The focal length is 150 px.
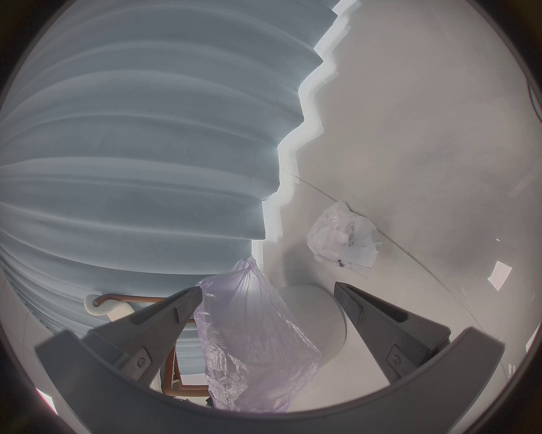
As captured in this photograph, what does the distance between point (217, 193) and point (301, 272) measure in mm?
345

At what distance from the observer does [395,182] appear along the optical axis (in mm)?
169

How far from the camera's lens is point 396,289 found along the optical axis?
0.497ft

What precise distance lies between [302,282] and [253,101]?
0.470 meters

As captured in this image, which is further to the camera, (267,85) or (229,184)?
(229,184)

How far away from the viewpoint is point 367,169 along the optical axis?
212 mm

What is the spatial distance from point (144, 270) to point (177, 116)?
52.0cm

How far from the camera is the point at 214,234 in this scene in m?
0.424

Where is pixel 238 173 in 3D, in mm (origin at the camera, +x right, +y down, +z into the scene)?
(-84, -116, 371)

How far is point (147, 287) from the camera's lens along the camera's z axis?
47.2 centimetres

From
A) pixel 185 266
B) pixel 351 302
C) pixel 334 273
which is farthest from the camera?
pixel 185 266

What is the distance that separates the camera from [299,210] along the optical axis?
1.240ft

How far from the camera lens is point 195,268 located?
1.627 feet

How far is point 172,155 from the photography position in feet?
0.927

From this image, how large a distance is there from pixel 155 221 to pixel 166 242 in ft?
0.548

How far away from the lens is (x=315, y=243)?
234 millimetres

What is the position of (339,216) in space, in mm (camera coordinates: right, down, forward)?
(109, -2, 217)

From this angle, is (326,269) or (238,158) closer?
(326,269)

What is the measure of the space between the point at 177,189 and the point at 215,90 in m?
0.294

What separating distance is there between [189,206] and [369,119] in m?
0.482

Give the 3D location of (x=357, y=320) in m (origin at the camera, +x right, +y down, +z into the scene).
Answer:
(0.050, 0.059, 0.064)

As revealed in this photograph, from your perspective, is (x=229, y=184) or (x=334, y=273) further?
(x=229, y=184)

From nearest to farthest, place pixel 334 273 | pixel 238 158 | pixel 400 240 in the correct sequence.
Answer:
pixel 400 240 → pixel 334 273 → pixel 238 158
